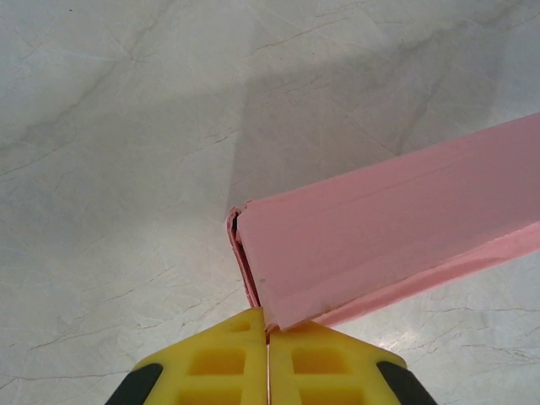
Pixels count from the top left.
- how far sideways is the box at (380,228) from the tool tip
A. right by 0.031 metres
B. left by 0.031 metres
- A.
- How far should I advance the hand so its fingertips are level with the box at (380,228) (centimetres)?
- 1.2 centimetres
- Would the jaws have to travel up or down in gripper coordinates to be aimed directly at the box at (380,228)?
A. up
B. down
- A.
